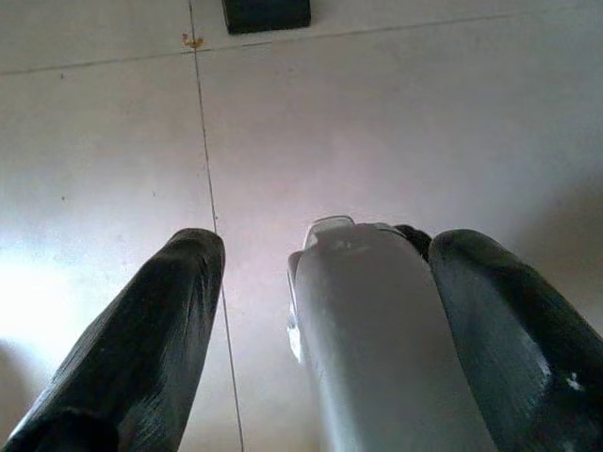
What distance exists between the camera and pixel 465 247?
0.281 feet

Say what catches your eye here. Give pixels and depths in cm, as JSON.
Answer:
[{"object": "pale floor", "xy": [396, 123], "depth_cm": 50.7}]

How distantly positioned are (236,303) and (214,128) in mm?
231

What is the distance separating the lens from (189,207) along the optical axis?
1.630ft

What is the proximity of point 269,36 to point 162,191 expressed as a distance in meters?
0.252

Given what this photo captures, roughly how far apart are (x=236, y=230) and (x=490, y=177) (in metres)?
0.341

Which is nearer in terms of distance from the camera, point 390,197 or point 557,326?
point 557,326

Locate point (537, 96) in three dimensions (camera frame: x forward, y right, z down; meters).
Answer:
(0.512, 0.314, -0.169)

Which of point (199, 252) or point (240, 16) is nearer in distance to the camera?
point (199, 252)

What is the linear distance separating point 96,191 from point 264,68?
27.4 cm

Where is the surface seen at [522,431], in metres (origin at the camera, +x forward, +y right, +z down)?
(0.064, 0.037, 0.036)

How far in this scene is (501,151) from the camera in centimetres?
50.8

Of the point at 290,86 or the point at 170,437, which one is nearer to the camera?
the point at 170,437

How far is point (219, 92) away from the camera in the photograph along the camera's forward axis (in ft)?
1.664

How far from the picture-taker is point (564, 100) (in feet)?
1.678

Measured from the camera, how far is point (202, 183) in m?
0.499

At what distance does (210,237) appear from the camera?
9.5cm

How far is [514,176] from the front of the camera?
50.6 cm
